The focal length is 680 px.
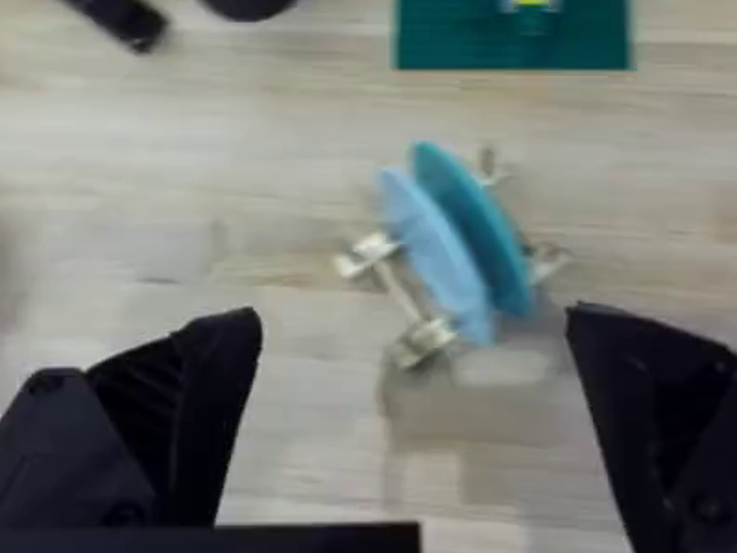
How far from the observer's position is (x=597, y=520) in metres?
0.404

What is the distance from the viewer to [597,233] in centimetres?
43.0

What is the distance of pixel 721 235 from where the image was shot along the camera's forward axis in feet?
1.372

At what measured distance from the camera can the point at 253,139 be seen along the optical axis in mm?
474

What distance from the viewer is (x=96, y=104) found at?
1.624ft

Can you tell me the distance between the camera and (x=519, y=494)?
1.353ft

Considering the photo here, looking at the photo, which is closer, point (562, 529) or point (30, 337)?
point (562, 529)

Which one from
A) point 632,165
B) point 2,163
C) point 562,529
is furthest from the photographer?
point 2,163

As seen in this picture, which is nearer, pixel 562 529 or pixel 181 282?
pixel 562 529

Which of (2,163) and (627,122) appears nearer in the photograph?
(627,122)

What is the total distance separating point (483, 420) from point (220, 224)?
0.218m

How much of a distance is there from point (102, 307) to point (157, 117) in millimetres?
138

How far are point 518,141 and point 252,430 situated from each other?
0.258 metres

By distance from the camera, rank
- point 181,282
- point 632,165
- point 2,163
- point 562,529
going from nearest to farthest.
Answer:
point 562,529 → point 632,165 → point 181,282 → point 2,163

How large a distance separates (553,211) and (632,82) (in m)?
0.104

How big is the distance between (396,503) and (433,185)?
0.659 ft

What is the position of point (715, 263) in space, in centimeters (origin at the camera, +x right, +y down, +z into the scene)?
(22.0, -0.8, 41.6)

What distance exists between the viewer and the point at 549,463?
1.354 ft

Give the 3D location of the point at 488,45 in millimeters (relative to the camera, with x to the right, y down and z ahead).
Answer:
(82, -158, 457)

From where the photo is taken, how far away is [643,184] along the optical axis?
1.411 ft

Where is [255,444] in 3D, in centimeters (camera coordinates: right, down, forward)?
(-7.2, 10.8, 44.1)

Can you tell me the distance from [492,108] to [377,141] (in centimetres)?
8.1

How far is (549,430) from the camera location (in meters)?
0.416
